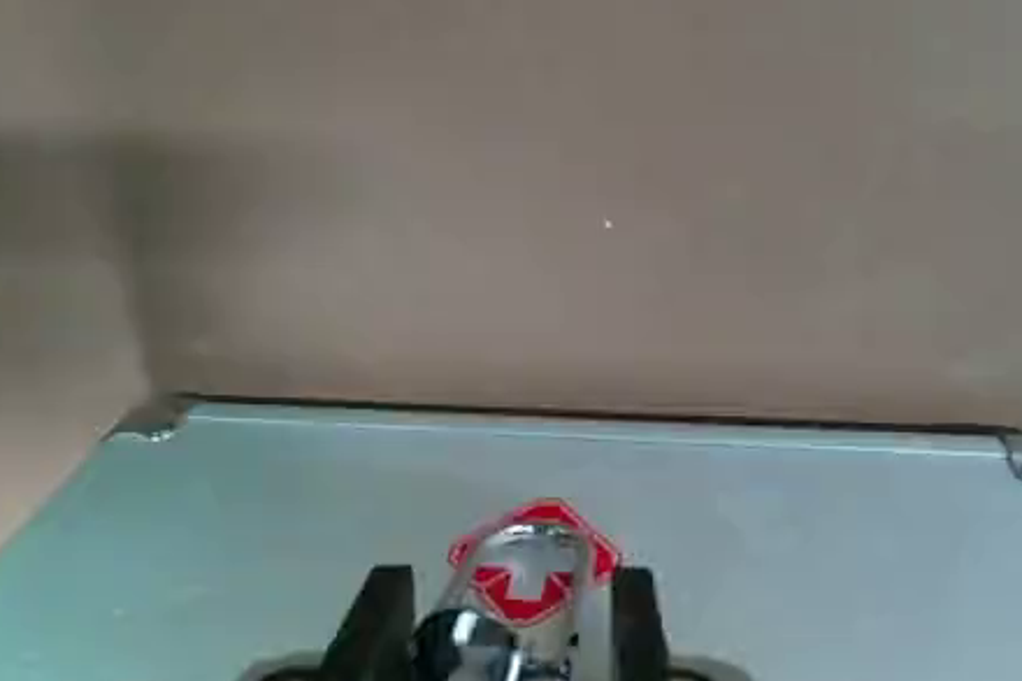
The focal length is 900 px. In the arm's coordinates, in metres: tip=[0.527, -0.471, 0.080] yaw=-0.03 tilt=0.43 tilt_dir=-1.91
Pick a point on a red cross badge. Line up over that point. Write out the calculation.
Red cross badge: pixel (533, 556)
Where the gripper would land: (521, 597)
Offset right in the image ≈ 0.000 m
Offset up in the image ≈ 0.001 m
Image right, in the arm's axes = (cos(yaw), sin(yaw)) = (cos(-0.03), sin(-0.03)) = (1.000, -0.030)
Image up, in the arm's axes = (-sin(yaw), cos(yaw)) = (0.030, 1.000)
Move = offset right × image right + offset up × image up = 0.000 × (1.000, -0.030) + 0.001 × (0.030, 1.000) = (0.000, 0.001) m
Goal = tip + move = (0.527, -0.471) + (0.000, 0.001) = (0.527, -0.470) m
Distance to move = √(0.000² + 0.001²) = 0.001 m
Lined up to begin with (within 0.02 m)? 0.001 < 0.02, so yes
